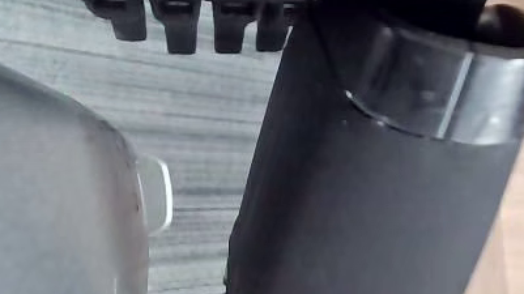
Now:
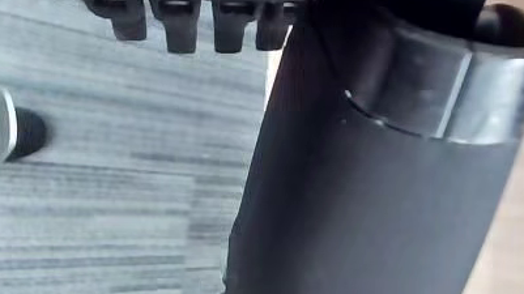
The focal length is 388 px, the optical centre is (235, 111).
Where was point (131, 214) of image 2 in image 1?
[181, 261]
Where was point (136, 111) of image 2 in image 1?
[177, 141]
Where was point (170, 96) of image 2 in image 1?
[212, 120]
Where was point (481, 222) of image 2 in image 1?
on the gripper
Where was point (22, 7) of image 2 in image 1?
[45, 34]
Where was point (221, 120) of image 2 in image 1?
hidden
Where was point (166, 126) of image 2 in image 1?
[210, 155]
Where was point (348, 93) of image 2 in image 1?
on the gripper
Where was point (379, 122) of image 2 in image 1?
on the gripper
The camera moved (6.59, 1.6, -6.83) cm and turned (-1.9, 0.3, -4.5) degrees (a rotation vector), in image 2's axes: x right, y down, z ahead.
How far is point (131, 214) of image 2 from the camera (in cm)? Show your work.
Same point in image 1: (181, 261)
Lens distortion: small
Without the rotation = (181, 261) rotated by (1.9, -0.3, 4.5) degrees = (169, 242)
Shift in x = 169 - 131 = 38 px
Pixels from centre = 169 - 235 = -66 px
Depth = (focal length * move right - pixels from centre * move ahead) / shift = (388 * 6.59 - (-66) * (-6.83)) / 38 = (2556.92 - 450.78) / 38 = 2106.14 / 38 = 55.4 cm
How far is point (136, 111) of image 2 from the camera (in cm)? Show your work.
Same point in image 1: (177, 141)
Lens distortion: small
Without the rotation = (177, 141) rotated by (1.9, -0.3, 4.5) degrees = (173, 123)
Shift in x = 173 - 136 = 37 px
Pixels from centre = 173 - 235 = -62 px
Depth = (focal length * move right - pixels from centre * move ahead) / shift = (388 * 6.59 - (-62) * (-6.83)) / 37 = (2556.92 - 423.46) / 37 = 2133.46 / 37 = 57.7 cm
